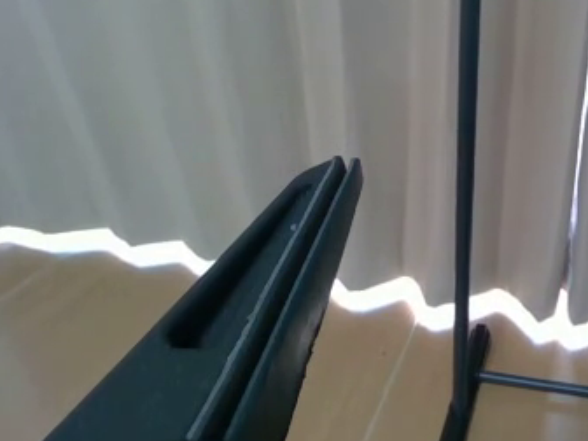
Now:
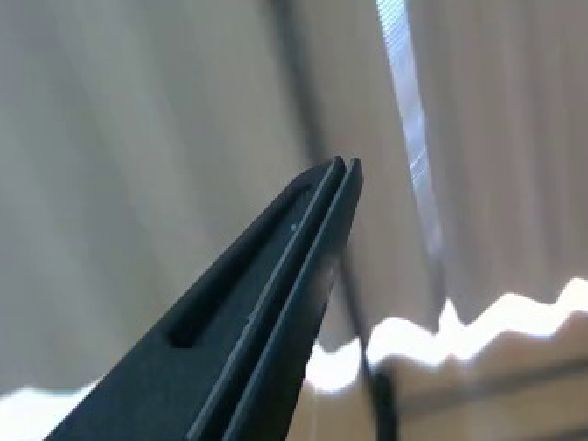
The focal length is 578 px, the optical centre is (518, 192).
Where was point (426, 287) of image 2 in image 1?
[550, 269]
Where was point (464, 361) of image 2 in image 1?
[567, 352]
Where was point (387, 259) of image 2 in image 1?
[520, 222]
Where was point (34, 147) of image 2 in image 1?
[229, 18]
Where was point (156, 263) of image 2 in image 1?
[306, 157]
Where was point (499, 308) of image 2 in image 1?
out of view
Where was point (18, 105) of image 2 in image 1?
out of view
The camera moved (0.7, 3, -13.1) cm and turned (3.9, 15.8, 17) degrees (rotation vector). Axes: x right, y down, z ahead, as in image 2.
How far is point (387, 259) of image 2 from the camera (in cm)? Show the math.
In image 1: (520, 222)
Lens distortion: small
Without the rotation = (520, 222) rotated by (-3.9, -15.8, -17) degrees = (374, 285)
Parallax in y = 285 - 259 = 26 px
Pixels from centre = 285 - 192 = 93 px
Depth = (focal length × move down - pixels from centre × move ahead) / parallax = (578 × 3 - 93 × (-13.1)) / 26 = (1734 - (-1218.3)) / 26 = 2952.3 / 26 = 113.6 cm
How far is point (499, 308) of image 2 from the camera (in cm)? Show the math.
In image 1: out of view, so can't triangulate
Depth ≈ 124.0 cm
